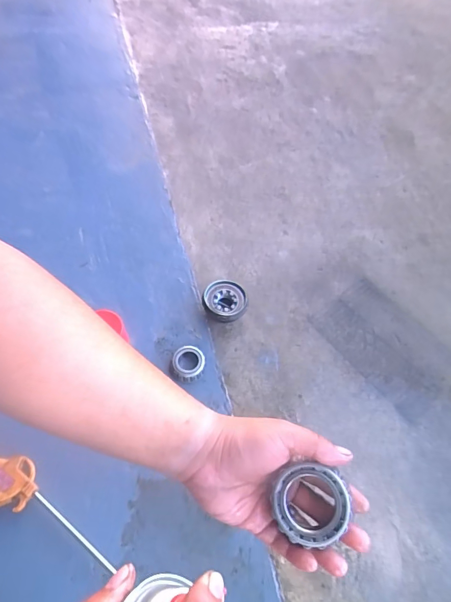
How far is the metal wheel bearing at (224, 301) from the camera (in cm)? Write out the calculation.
Edge pixels: (202, 301), (248, 301)
Actual size ~ 7.5 cm
Size in pixels = 248 - 202 = 46 px
Focal length ~ 370 px
Depth = focal length * actual size / size in pixels = 370 * 7.5 / 46 = 60.3 cm
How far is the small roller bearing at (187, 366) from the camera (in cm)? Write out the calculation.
Edge pixels: (187, 345), (187, 382)
Actual size ~ 5.4 cm
Size in pixels = 382 - 345 = 37 px
Depth = focal length * actual size / size in pixels = 370 * 5.4 / 37 = 54.0 cm
